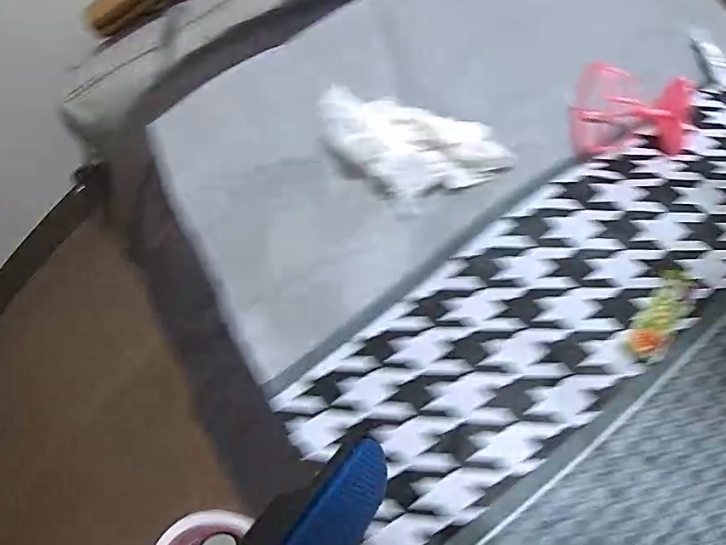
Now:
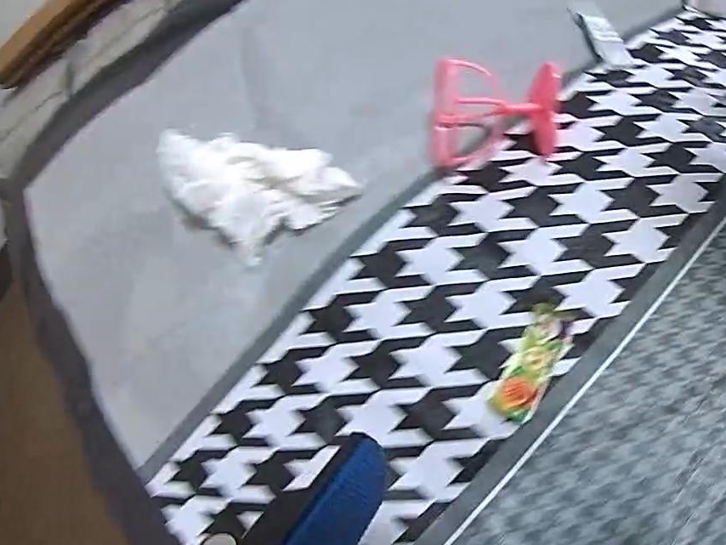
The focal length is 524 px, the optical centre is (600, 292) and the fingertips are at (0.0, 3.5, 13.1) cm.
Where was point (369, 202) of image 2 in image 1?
[518, 174]
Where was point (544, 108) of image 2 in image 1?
[674, 115]
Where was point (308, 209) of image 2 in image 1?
[464, 172]
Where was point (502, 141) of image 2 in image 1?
[633, 139]
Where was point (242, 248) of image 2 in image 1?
[400, 198]
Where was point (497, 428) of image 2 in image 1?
[628, 368]
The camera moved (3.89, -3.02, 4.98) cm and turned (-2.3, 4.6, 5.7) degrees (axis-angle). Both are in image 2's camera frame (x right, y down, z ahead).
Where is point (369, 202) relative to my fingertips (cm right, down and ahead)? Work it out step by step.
Same point in image 1: (518, 174)
Lens distortion: too large to triangulate
Estimated depth ≈ 24.9 cm
Right of the camera ≈ -11.9 cm
Down from the camera ≈ -4.6 cm
Offset = (right, down, depth) − fingertips = (-11.9, -4.6, 24.9) − (0.0, 3.5, 13.1) = (-11.9, -8.1, 11.8) cm
If I closed now, would that point be between the fingertips? no
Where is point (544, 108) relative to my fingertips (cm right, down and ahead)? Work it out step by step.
Same point in image 1: (674, 115)
Lens distortion: too large to triangulate
Estimated depth ≈ 26.6 cm
Right of the camera ≈ -3.0 cm
Down from the camera ≈ -9.8 cm
Offset = (right, down, depth) − fingertips = (-3.0, -9.8, 26.6) − (0.0, 3.5, 13.1) = (-3.0, -13.3, 13.5) cm
If I closed now, would that point be between the fingertips? no
